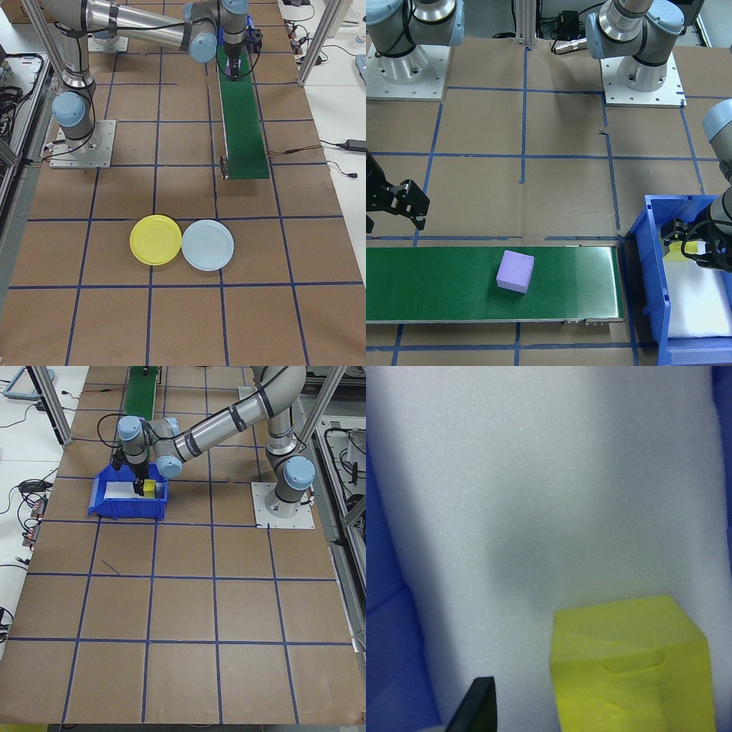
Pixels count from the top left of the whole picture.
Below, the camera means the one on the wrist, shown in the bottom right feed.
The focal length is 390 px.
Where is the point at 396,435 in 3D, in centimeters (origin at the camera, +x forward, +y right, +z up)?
(20.5, -7.7, 5.8)

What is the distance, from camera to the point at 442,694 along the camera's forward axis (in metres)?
0.234

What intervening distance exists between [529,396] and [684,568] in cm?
12.3

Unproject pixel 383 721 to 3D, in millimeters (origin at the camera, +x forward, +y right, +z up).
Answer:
(189, -77, -80)

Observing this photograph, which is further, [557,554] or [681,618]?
[557,554]

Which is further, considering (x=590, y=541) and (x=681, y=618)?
(x=590, y=541)

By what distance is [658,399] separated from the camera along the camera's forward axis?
19.4 cm

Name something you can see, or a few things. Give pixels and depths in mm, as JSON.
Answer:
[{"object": "block", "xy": [629, 678], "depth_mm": 154}]

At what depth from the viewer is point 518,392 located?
19.8 cm

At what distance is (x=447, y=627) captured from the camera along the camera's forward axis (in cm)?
22.5

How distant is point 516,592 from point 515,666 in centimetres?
4.5

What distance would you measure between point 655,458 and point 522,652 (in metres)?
0.131

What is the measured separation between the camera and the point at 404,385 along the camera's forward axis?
0.655 ft

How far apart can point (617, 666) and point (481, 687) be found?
0.176 ft

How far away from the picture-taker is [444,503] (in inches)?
8.30

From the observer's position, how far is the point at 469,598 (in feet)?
0.724

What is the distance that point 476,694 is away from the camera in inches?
5.08
